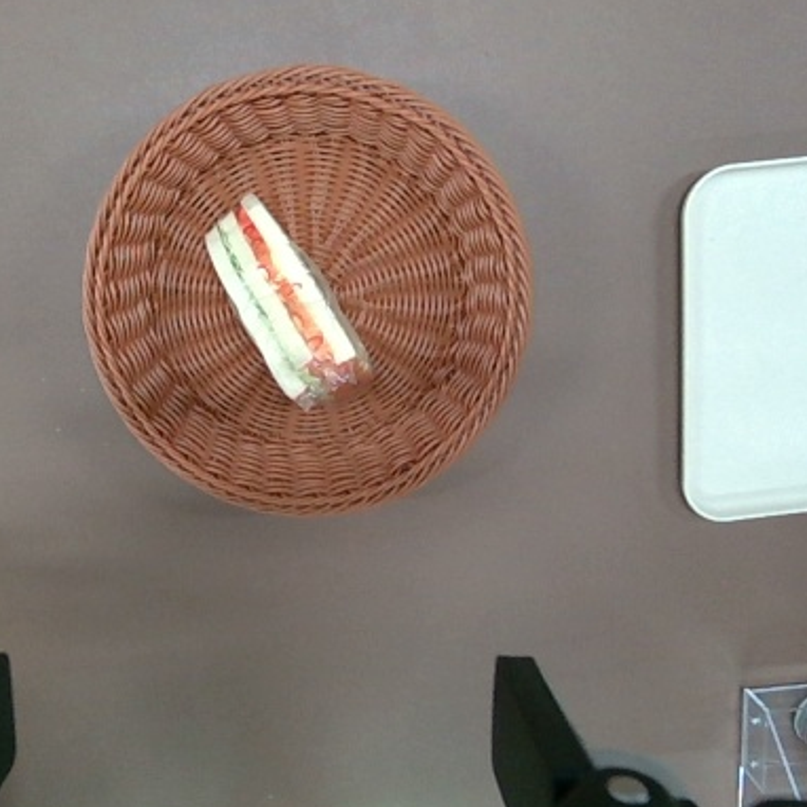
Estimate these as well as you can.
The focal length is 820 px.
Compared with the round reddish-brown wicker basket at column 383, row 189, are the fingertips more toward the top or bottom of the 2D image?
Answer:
The fingertips are closer to the bottom edge than the round reddish-brown wicker basket at column 383, row 189.
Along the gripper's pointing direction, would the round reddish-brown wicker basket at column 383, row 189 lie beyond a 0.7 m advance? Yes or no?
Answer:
No.
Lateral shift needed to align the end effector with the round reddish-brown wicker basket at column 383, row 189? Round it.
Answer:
Just about 6 cm right.
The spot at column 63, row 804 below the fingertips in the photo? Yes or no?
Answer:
Yes.
